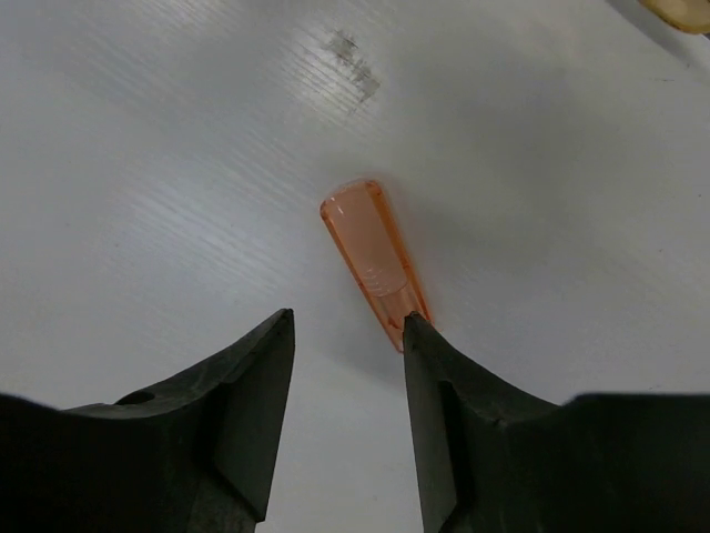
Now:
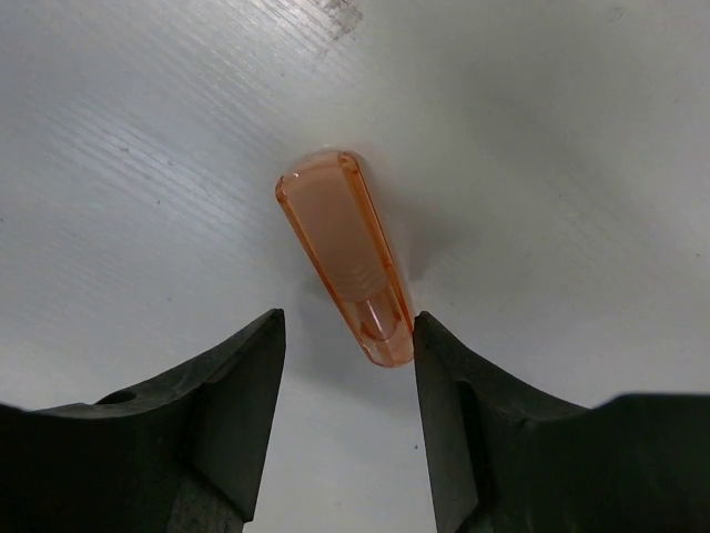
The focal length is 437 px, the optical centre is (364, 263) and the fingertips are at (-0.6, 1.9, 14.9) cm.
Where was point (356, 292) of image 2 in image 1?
[381, 289]
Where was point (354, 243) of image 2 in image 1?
[379, 249]
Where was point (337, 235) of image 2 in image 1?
[367, 243]
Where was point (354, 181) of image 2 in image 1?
[379, 201]
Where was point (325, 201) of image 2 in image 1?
[356, 217]
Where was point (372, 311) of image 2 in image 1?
[395, 305]
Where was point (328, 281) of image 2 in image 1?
[361, 280]
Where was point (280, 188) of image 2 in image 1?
[323, 208]
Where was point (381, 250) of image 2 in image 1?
[401, 255]
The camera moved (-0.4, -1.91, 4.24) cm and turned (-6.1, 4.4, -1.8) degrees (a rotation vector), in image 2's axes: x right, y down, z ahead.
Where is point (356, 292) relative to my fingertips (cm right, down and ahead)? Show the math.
In image 1: (381, 289)
Lens distortion: small
Corrected for the turn = (381, 289) rotated by (6.1, -4.4, 1.8) degrees = (347, 242)
Parallax in y = 242 - 292 = -50 px
Pixels from centre = 242 - 263 = -21 px
Depth = (focal length · move down - pixels from centre · move ahead) / parallax = (437 · (-1.91) - (-21) · 4.24) / (-50) = (-834.67 - (-89.04)) / (-50) = -745.63 / (-50) = 14.9 cm
Right of the camera = (x - centre x) · depth / focal length = (356 - 364) · 14.9 / 437 = -0.3 cm
Down from the camera = (y - centre y) · depth / focal length = (292 - 263) · 14.9 / 437 = 1.0 cm
From the fingertips = (right, down, depth) - fingertips = (-0.3, 1.0, 14.9) - (-0.6, 1.9, 14.9) = (0.3, -0.9, 0.0) cm
Between the fingers? maybe
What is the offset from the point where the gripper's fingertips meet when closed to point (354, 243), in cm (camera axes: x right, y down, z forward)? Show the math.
In image 1: (379, 249)
Lens distortion: small
Corrected for the turn = (379, 249) rotated by (6.1, -4.4, 1.8) degrees = (347, 202)
Parallax in y = 202 - 243 = -41 px
Pixels from centre = 202 - 263 = -61 px
Depth = (focal length · move down - pixels from centre · move ahead) / parallax = (437 · (-1.91) - (-61) · 4.24) / (-41) = (-834.67 - (-258.64)) / (-41) = -576.03 / (-41) = 14.0 cm
Right of the camera = (x - centre x) · depth / focal length = (354 - 364) · 14.0 / 437 = -0.3 cm
Down from the camera = (y - centre y) · depth / focal length = (243 - 263) · 14.0 / 437 = -0.6 cm
From the fingertips = (right, down, depth) - fingertips = (-0.3, -0.6, 14.0) - (-0.6, 1.9, 14.9) = (0.3, -2.5, -0.9) cm
Between the fingers? no
